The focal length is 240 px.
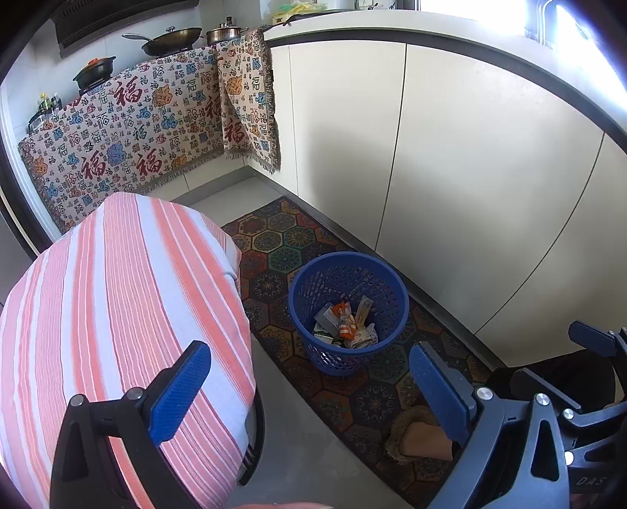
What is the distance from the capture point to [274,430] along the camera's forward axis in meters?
0.521

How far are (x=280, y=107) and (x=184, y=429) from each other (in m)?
0.918

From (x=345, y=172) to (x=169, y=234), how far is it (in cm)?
53.7

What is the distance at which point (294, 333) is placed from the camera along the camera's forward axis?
0.701 metres

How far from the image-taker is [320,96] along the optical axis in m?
0.556

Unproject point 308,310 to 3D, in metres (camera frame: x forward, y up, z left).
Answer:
(0.637, -0.110, 0.003)

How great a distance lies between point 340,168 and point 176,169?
779 millimetres

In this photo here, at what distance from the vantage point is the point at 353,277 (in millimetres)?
604

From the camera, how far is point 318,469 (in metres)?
0.450

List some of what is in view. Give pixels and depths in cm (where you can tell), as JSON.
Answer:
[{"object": "blue mesh wastebasket", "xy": [348, 313]}, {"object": "patterned cloth", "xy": [130, 129], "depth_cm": 64.8}, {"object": "pink-striped cloth", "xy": [117, 313], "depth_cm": 22.2}]

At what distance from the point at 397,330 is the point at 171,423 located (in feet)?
1.417

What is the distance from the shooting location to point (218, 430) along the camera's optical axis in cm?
15.9

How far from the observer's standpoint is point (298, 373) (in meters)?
0.621

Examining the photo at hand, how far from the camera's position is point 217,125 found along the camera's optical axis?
921mm

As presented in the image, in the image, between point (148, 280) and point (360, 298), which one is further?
point (360, 298)

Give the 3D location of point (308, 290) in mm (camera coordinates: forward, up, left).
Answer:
(590, -52, 2)

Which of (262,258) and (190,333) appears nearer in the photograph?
(190,333)

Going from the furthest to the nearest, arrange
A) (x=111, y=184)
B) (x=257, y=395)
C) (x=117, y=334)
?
(x=111, y=184) → (x=257, y=395) → (x=117, y=334)
